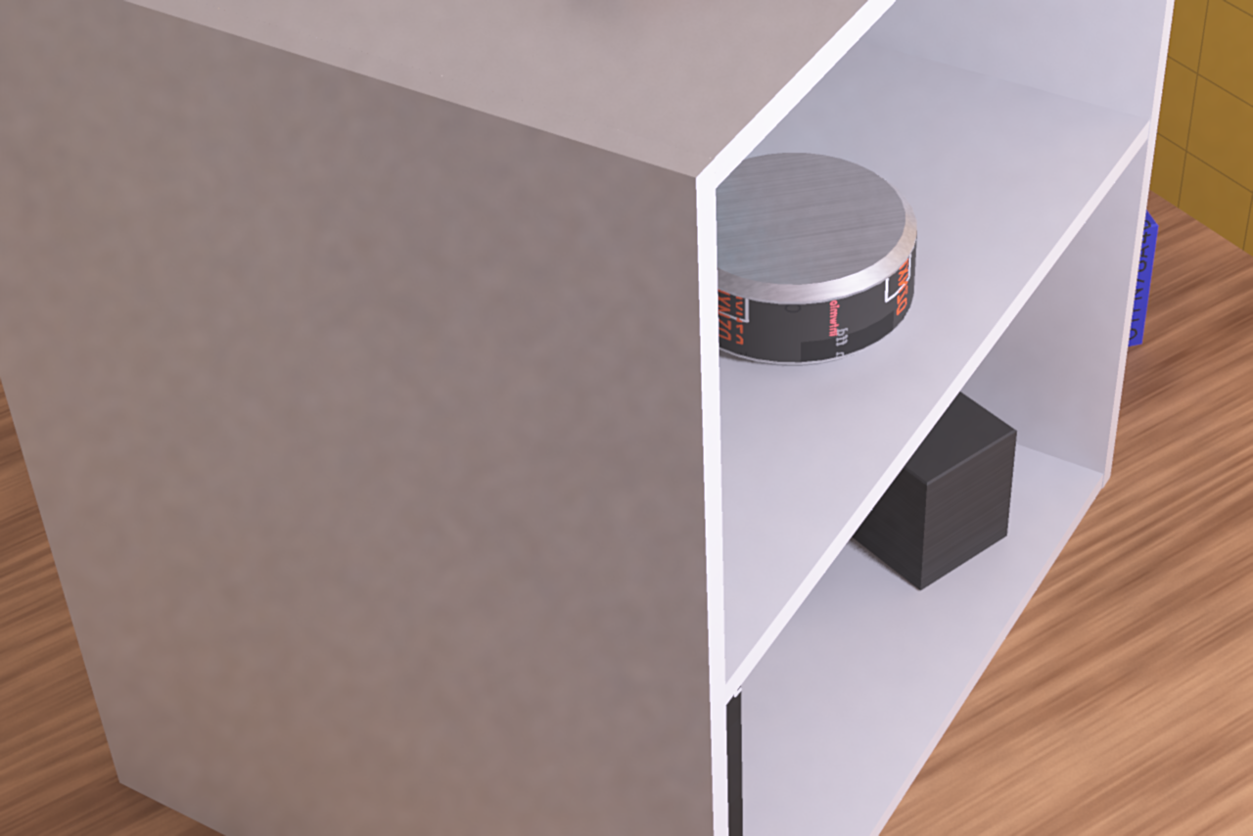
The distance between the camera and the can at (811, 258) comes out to 75 cm.
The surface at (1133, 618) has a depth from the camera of 94 cm.
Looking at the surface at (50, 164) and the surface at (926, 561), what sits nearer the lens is the surface at (50, 164).
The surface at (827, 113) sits 88 cm from the camera.
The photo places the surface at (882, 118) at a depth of 88 cm.
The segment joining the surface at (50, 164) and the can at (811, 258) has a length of 25 cm.
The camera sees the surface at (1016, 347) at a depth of 97 cm.
